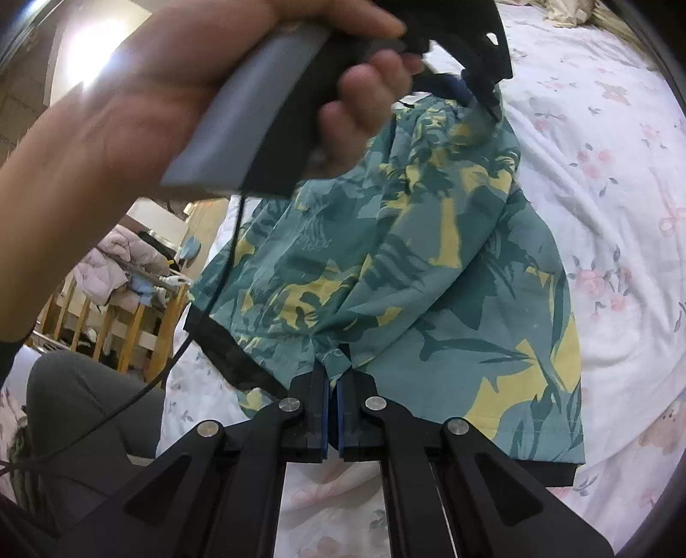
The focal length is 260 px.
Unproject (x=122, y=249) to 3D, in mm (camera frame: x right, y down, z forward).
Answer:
(-1135, -196, 1075)

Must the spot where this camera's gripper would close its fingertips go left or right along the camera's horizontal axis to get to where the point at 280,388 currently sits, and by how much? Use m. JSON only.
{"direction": "left", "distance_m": 0.043}

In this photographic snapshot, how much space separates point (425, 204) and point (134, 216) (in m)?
2.529

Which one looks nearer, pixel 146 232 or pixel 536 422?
pixel 536 422

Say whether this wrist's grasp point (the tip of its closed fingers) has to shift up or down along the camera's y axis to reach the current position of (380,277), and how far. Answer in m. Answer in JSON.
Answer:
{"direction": "up", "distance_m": 0.042}

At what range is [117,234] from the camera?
3.380 ft

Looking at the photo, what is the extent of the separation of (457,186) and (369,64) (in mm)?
132

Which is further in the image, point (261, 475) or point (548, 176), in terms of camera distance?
point (548, 176)

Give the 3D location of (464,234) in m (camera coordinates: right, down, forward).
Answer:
(0.089, -0.035, 0.163)

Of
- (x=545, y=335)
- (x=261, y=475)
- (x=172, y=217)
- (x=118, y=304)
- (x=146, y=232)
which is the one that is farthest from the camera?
(x=172, y=217)

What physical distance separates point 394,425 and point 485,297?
0.116 meters

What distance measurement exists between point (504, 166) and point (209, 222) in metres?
2.268

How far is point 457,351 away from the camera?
0.146m

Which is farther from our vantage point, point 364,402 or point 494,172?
point 494,172

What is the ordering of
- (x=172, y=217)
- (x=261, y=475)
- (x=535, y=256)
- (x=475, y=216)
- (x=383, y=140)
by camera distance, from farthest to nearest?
(x=172, y=217), (x=383, y=140), (x=475, y=216), (x=535, y=256), (x=261, y=475)

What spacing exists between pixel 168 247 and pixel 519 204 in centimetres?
248.7

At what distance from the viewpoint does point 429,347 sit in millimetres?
157

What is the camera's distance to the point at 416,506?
0.040 meters

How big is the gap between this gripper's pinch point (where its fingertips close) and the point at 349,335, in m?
0.044

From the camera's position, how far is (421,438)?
0.065m

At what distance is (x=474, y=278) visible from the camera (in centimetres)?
15.9

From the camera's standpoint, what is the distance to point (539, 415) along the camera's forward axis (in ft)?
0.318

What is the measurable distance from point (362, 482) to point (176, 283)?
168.2cm

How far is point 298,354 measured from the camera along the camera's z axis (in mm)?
197

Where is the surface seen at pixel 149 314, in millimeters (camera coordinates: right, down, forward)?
(-1236, 192, 1459)

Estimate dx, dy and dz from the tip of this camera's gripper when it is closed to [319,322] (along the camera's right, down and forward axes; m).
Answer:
(-0.012, -0.008, 0.070)

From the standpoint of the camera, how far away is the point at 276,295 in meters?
0.250
